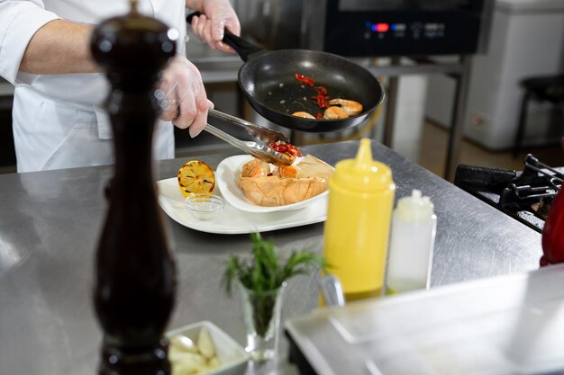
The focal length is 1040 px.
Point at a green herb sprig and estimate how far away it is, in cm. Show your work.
Pixel: (267, 276)
Edge pixels: (228, 294), (305, 250)
Size in pixels = √((305 - 228)² + (294 - 250)²) = 89 px
True size ≈ 11.4 cm
Distance = focal length · true size / size in pixels = 1040 · 11.4 / 89 = 133.2 cm
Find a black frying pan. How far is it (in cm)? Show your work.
Pixel: (296, 95)
Edge pixels: (186, 20), (379, 102)
Size in pixels = √((379 - 186)² + (102 - 20)²) = 210 px
True size ≈ 41.6 cm
Distance = focal length · true size / size in pixels = 1040 · 41.6 / 210 = 206.0 cm
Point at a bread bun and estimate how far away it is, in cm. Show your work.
Pixel: (286, 185)
Edge pixels: (241, 188), (330, 175)
Size in pixels = √((330 - 241)² + (188 - 175)²) = 90 px
True size ≈ 14.9 cm
Distance = focal length · true size / size in pixels = 1040 · 14.9 / 90 = 172.2 cm
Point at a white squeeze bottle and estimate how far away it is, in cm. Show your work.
Pixel: (411, 244)
Edge pixels: (404, 290), (418, 190)
Size in pixels = √((418 - 404)² + (290 - 190)²) = 101 px
True size ≈ 13.6 cm
Distance = focal length · true size / size in pixels = 1040 · 13.6 / 101 = 140.0 cm
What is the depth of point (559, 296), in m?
1.364
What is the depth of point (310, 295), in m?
1.529
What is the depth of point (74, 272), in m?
1.571
